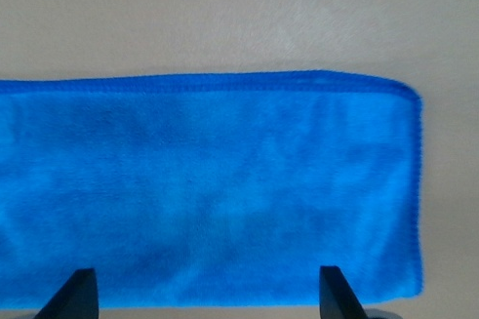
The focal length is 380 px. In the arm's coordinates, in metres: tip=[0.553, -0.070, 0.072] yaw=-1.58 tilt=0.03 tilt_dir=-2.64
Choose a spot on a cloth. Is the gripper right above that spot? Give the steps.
Cloth: at (206, 189)
Spot straight below the gripper: (213, 214)
Offset right in the picture ≈ -0.004 m
Offset up in the picture ≈ 0.017 m
Picture right, in the arm's axes = (cos(yaw), sin(yaw)) = (cos(-1.58), sin(-1.58)) = (-0.009, -1.000)
Picture up, in the arm's axes = (-sin(yaw), cos(yaw)) = (1.000, -0.009)
Move = offset right × picture right + offset up × picture up = -0.004 × (-0.009, -1.000) + 0.017 × (1.000, -0.009) = (0.017, 0.004) m
Target = tip + move = (0.553, -0.070) + (0.017, 0.004) = (0.570, -0.066) m
Length of the move = √(0.017² + 0.004²) = 0.017 m
Lined up (within 0.02 m)? 0.017 < 0.02, so yes
